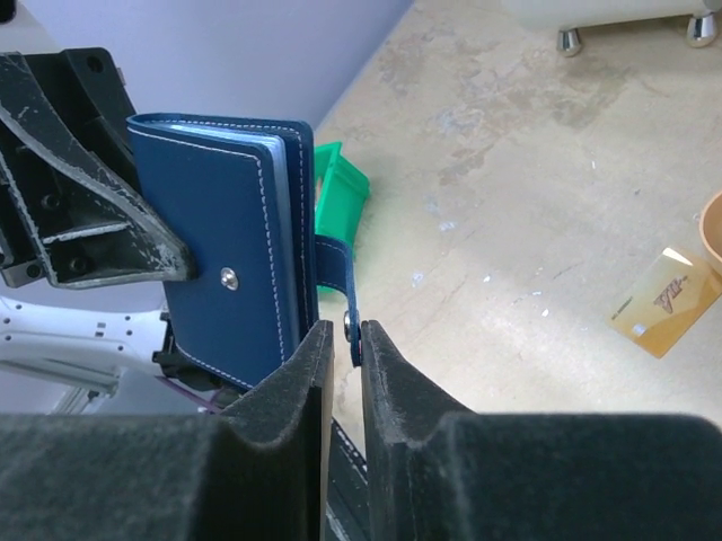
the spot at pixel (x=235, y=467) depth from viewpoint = 4.2 centimeters
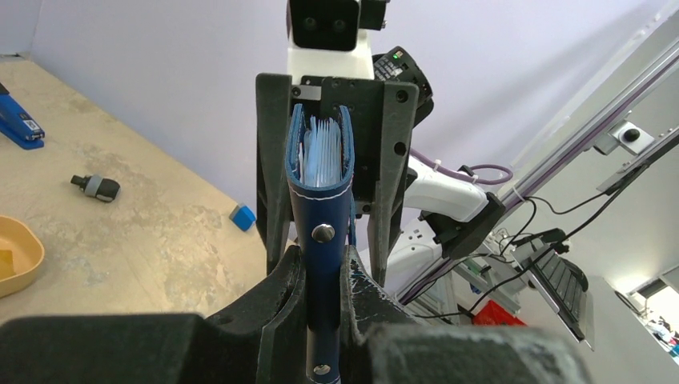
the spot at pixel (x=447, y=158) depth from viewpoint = 80.2 centimeters
